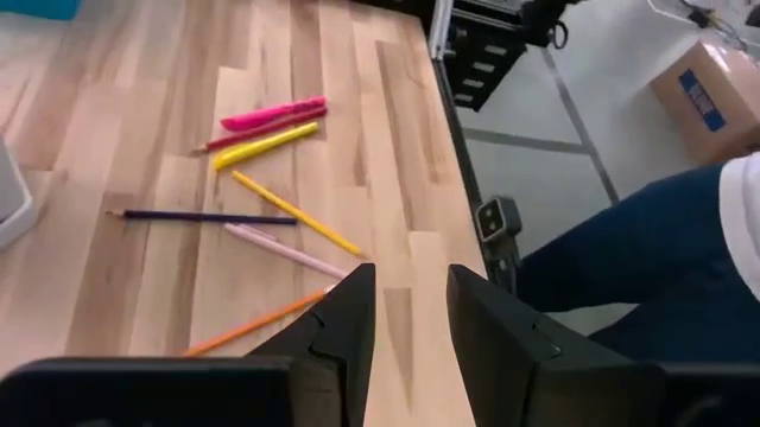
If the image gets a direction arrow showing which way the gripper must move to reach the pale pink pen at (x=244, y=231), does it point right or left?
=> left
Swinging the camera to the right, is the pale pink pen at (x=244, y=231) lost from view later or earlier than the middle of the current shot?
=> earlier
